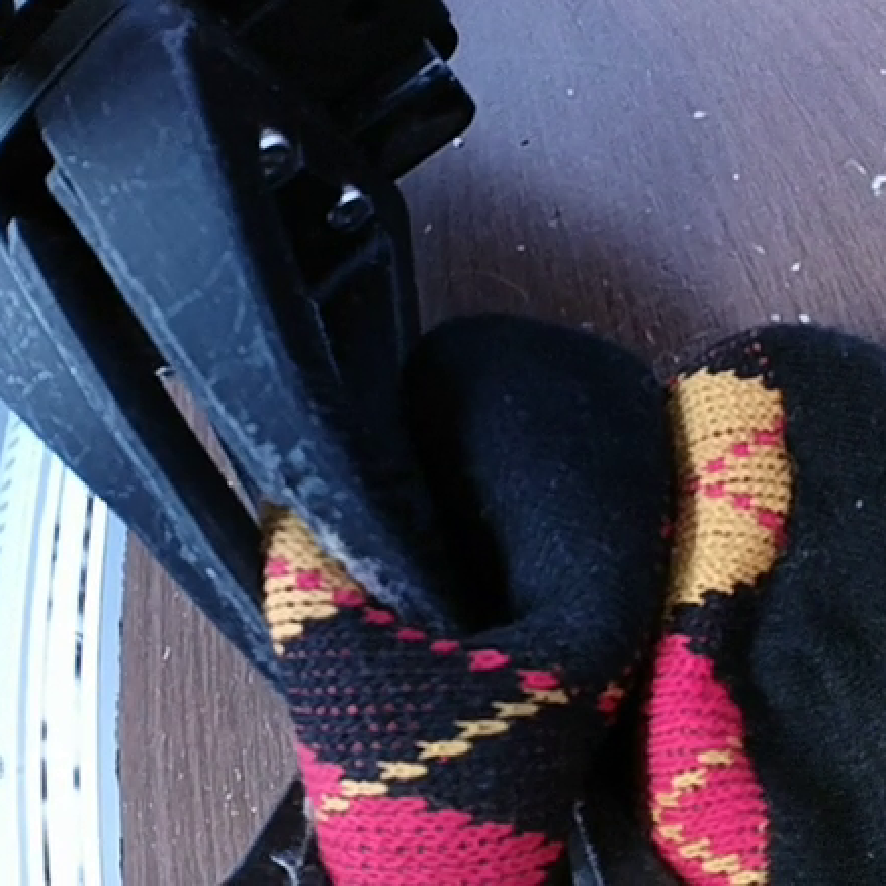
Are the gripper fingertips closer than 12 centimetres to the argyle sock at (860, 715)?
Yes.
